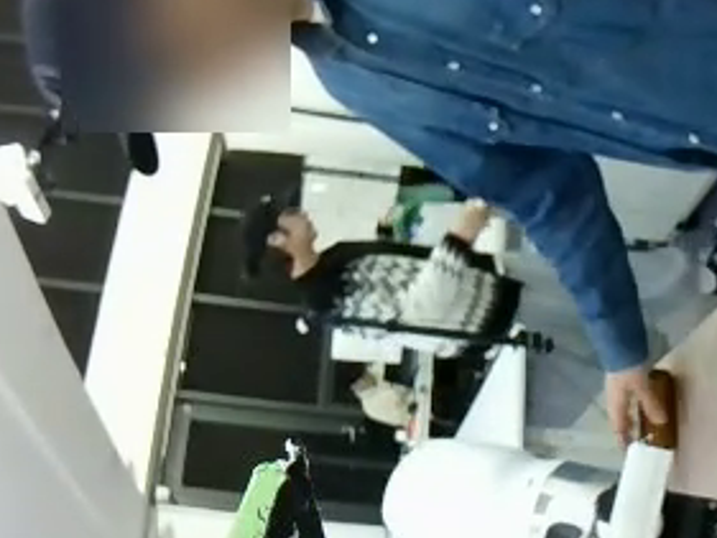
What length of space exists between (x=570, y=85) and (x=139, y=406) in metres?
5.30

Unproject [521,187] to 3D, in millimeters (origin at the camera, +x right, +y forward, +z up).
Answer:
(190, 1083, 96)

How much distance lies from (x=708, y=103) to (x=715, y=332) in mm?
417

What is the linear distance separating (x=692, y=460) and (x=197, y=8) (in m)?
0.86

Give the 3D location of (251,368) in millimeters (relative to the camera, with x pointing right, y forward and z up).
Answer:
(-738, 6327, -672)

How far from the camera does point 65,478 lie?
4.15 metres

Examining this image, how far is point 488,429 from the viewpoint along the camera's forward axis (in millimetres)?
2544

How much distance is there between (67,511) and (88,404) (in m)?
0.58

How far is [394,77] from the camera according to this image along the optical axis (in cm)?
96.1

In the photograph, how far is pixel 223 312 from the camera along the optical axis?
652.4 cm

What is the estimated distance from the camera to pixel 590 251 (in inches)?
43.94

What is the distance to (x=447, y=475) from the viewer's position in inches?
25.91

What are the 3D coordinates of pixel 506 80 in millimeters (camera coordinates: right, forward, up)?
(144, 905, 187)

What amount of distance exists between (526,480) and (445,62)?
460 millimetres

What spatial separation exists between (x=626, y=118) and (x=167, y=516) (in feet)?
17.82

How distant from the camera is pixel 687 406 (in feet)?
4.10

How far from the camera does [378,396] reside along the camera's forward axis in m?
5.08

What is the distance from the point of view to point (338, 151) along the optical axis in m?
6.21
